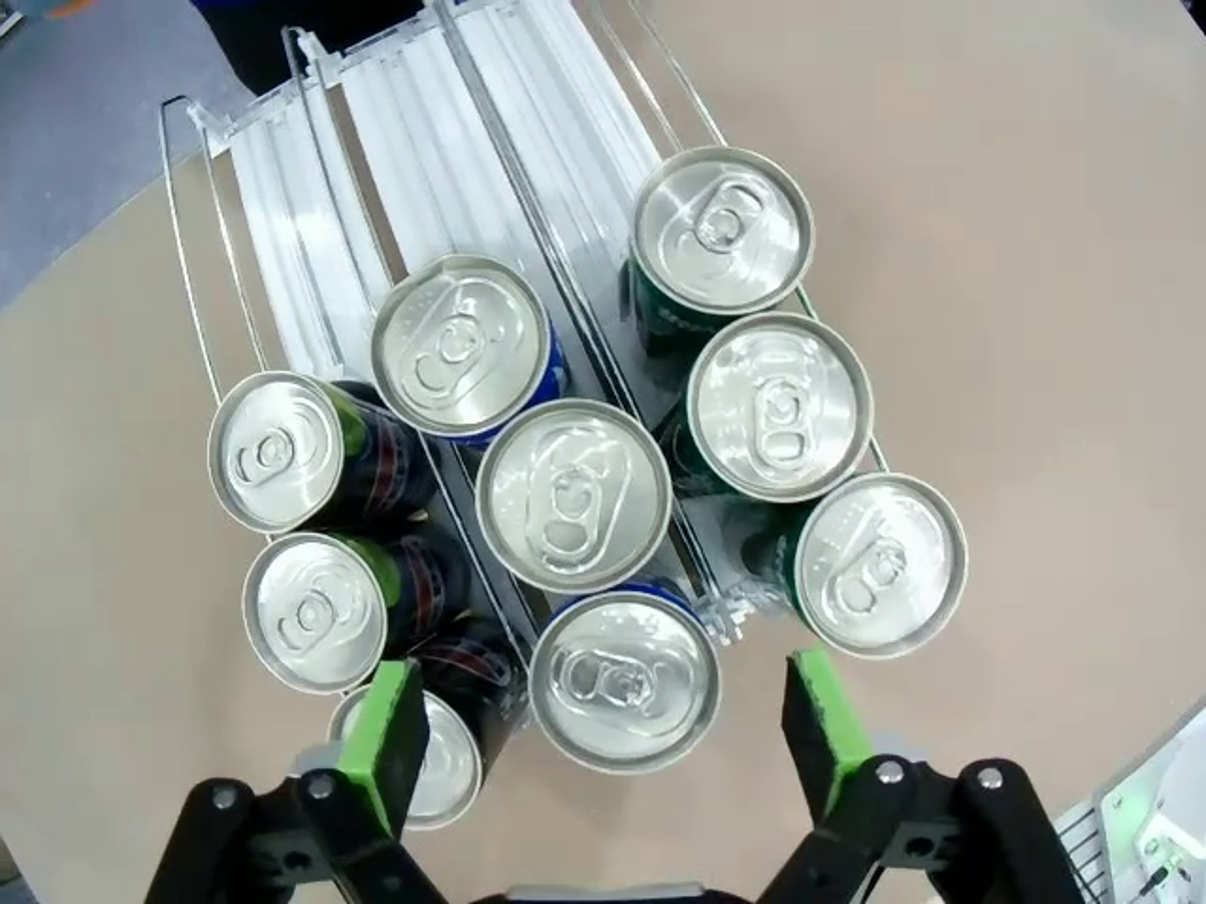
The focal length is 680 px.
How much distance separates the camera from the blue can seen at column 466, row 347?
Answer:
18.2cm
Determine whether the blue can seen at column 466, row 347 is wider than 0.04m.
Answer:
yep
